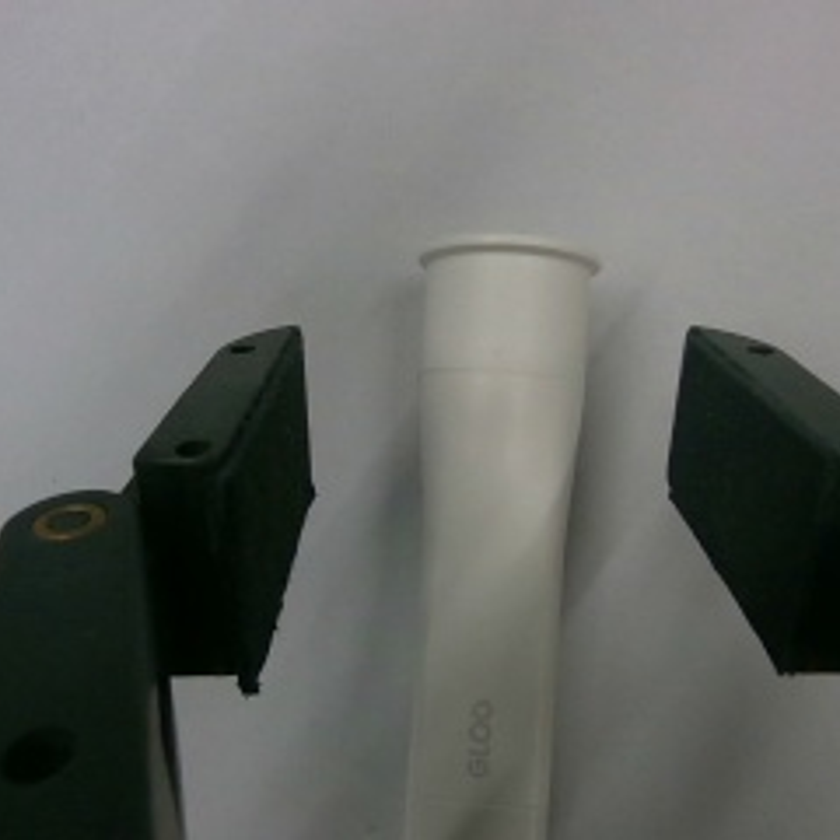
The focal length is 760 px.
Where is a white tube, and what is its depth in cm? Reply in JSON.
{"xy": [495, 526], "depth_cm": 10.4}
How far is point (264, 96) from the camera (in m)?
0.134
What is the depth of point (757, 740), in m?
0.120
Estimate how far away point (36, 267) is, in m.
0.135
